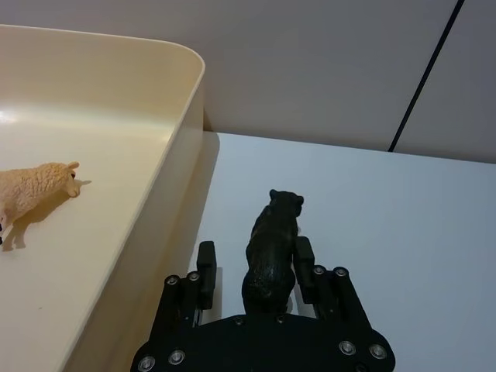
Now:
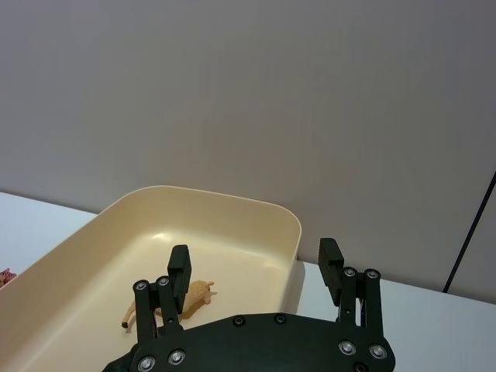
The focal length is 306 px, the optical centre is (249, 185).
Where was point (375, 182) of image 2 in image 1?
out of view
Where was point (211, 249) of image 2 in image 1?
[83, 127]
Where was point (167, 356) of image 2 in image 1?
on the gripper
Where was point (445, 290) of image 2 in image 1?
[391, 148]
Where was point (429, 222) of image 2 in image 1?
[381, 52]
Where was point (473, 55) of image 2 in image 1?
out of view
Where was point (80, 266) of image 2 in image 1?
out of view
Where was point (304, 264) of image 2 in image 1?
[219, 135]
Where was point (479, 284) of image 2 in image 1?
[429, 136]
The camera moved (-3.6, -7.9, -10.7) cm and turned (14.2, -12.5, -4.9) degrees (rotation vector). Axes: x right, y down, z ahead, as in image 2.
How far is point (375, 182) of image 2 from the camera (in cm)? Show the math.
Same point in image 1: out of view, so can't triangulate
Depth by eye ≈ 34.0 cm
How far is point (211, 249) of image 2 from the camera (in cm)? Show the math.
Same point in image 1: (83, 127)
Lens distortion: small
With the camera's turn undone = (83, 127) rotated by (-14.2, 12.5, 4.9) degrees = (166, 196)
Parallax in y = 196 - 249 = -53 px
Pixels from centre = 196 - 185 = 11 px
Depth = (focal length × move down - pixels from centre × move ahead) / parallax = (306 × (-7.9) - 11 × (-10.7)) / (-53) = (-2417.4 - (-117.7)) / (-53) = -2299.7 / (-53) = 43.4 cm
